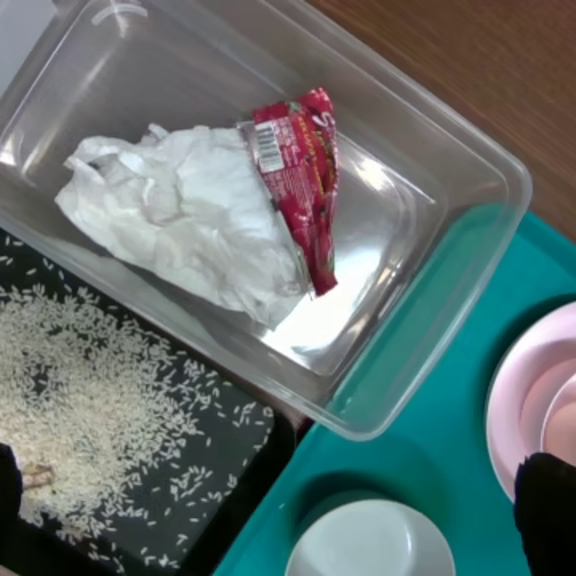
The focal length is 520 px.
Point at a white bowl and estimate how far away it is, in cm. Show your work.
Pixel: (373, 538)
Edges: (301, 537), (444, 537)
Size in pixels = 444 - 301 = 143 px
True size: about 10.4 cm
Distance from the camera = focal length * true size / size in pixels = 520 * 10.4 / 143 = 37.8 cm
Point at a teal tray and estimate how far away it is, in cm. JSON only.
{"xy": [423, 464], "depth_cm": 40.2}
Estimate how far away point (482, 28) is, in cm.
39.5
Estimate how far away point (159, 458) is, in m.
0.381
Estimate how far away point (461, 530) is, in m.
0.407
